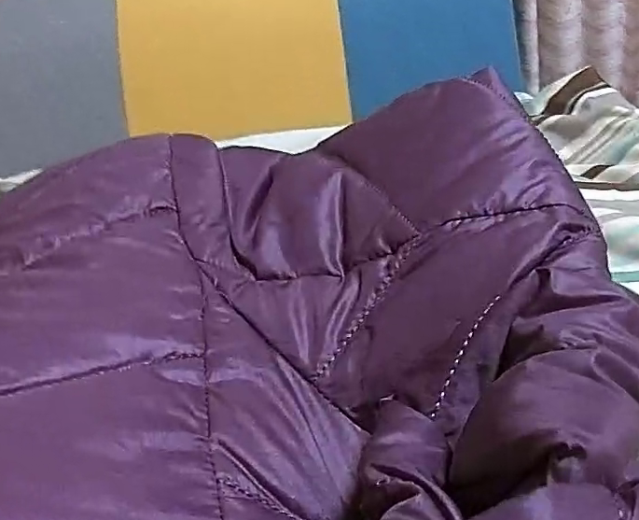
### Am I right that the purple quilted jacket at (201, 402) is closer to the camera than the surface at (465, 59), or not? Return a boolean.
true

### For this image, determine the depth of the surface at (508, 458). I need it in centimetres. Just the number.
9.8

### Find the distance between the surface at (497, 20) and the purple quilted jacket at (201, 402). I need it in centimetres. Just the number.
110.5

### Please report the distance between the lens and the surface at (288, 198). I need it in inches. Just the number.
7.7

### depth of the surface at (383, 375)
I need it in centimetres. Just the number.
14.9

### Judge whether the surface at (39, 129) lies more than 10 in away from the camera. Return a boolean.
true

